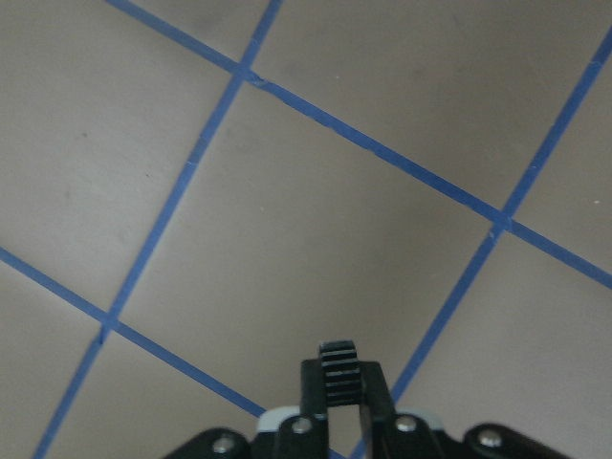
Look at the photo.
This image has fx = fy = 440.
Measured in 3D, the distance from the point at (x=488, y=411) to the point at (x=96, y=403) is 338 mm.
The point at (x=269, y=156) has a depth from the camera of 365 mm.
The point at (x=488, y=411) has a depth from the camera of 362 mm.
